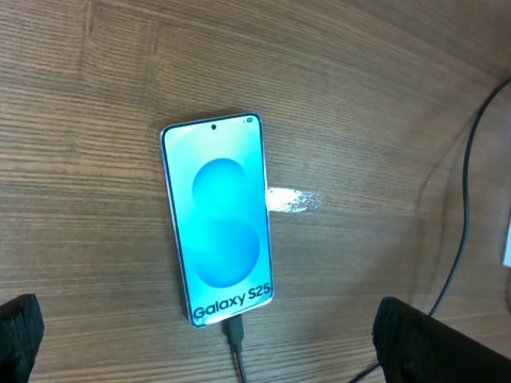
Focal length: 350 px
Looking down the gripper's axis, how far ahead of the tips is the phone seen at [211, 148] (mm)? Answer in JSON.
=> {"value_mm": 140}
